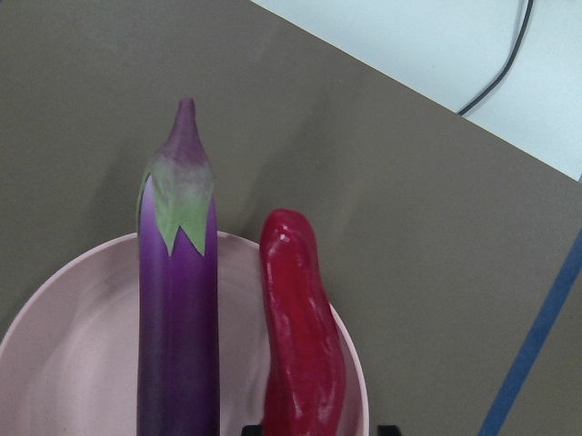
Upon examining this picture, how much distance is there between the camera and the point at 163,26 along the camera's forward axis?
271 mm

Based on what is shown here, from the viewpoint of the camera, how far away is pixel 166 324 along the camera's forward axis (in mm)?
185

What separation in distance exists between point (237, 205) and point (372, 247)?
0.086 metres

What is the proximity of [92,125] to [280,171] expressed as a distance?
12.2cm

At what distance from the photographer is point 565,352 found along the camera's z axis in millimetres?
248

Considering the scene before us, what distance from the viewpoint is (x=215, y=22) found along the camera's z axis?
0.271 m

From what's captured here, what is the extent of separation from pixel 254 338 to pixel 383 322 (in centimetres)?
7.7

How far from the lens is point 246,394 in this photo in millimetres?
244

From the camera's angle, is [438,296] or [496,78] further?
[496,78]

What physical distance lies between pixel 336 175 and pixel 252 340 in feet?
0.365

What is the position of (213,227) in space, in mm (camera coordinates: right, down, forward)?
(-37, 4, 199)

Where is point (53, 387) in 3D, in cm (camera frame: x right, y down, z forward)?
(-13.7, 9.7, 24.3)

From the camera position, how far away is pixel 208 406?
7.46 inches

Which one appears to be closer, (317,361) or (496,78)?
(317,361)

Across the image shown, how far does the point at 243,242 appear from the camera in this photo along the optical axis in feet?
0.745

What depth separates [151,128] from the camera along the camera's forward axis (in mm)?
265

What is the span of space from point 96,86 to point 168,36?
56 mm

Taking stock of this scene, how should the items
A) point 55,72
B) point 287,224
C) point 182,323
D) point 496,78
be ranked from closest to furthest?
point 182,323
point 287,224
point 55,72
point 496,78

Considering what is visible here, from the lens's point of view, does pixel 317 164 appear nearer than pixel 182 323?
No

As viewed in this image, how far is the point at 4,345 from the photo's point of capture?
218 mm

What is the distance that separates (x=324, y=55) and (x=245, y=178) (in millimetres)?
93

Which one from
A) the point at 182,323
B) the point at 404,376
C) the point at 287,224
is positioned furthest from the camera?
the point at 404,376

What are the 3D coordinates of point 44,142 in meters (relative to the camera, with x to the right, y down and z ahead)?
(-0.155, -0.049, 0.265)
